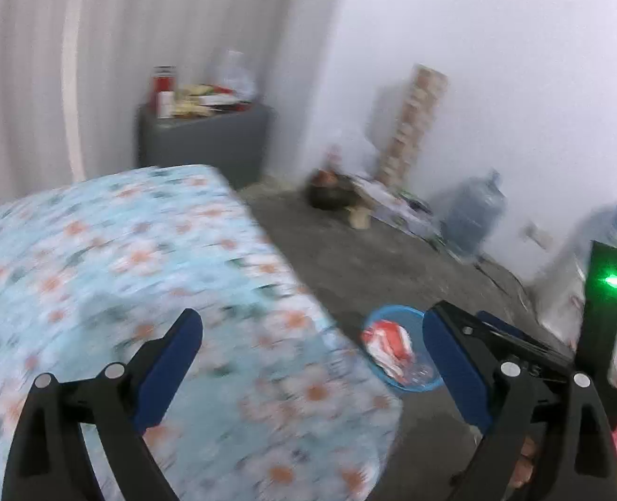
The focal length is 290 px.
From the viewpoint of this photo, the surface at (x=385, y=47) is 48.4 inches away.
Seen from the camera, the surface at (x=112, y=342) lies at a depth of 9.4 inches.
The distance between the lens and the surface at (x=551, y=333) is 42.2 inches.
The depth of the surface at (x=270, y=265) is 15.4 inches.
distance from the surface at (x=551, y=333) to the surface at (x=112, y=342) is roughly 67.9 inches
Of the surface at (x=169, y=230) and the surface at (x=287, y=425), the one in front from the camera's view is the surface at (x=287, y=425).
